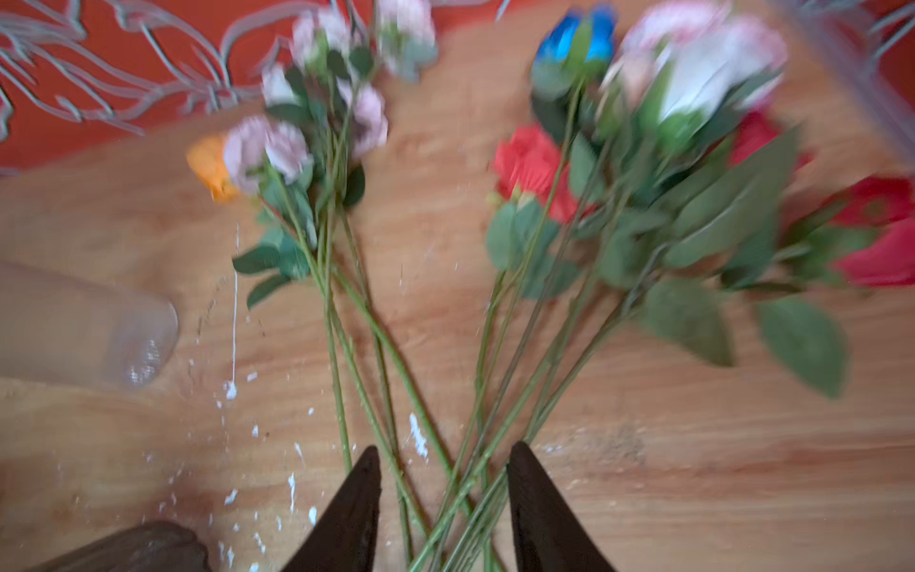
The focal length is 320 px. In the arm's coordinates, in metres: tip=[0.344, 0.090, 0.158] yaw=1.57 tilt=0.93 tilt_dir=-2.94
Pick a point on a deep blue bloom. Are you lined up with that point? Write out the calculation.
Deep blue bloom: pixel (584, 44)
Going straight down, the gripper lands at: (492, 446)
Offset right in the picture ~ 0.096 m
Offset up in the picture ~ 0.270 m
Picture right, in the arm's axes = (cos(yaw), sin(yaw)) = (cos(1.57), sin(1.57)) = (0.001, 1.000)
Picture up, in the arm's axes = (-sin(yaw), cos(yaw)) = (-1.000, 0.001)
Move = offset right * picture right + offset up * picture up = 0.096 * (0.001, 1.000) + 0.270 * (-1.000, 0.001) = (-0.270, 0.096) m
Goal = tip + move = (0.344, 0.090) + (-0.270, 0.096) = (0.074, 0.186) m
Length of the move = sqrt((-0.270)**2 + 0.096**2) = 0.287 m
Lined up (within 0.02 m)? 0.287 >= 0.02, so no
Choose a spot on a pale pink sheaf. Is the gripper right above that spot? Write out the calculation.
Pale pink sheaf: pixel (317, 163)
Going straight down, the gripper lands at: (492, 446)
Offset right in the picture ~ -0.151 m
Offset up in the picture ~ 0.230 m
Picture right, in the arm's axes = (cos(yaw), sin(yaw)) = (cos(1.57), sin(1.57)) = (0.001, 1.000)
Picture up, in the arm's axes = (-sin(yaw), cos(yaw)) = (-1.000, 0.001)
Move = offset right * picture right + offset up * picture up = -0.151 * (0.001, 1.000) + 0.230 * (-1.000, 0.001) = (-0.230, -0.151) m
Goal = tip + move = (0.344, 0.090) + (-0.230, -0.151) = (0.114, -0.061) m
Length of the move = sqrt((-0.230)**2 + (-0.151)**2) = 0.275 m
Lined up (within 0.02 m)? 0.275 >= 0.02, so no
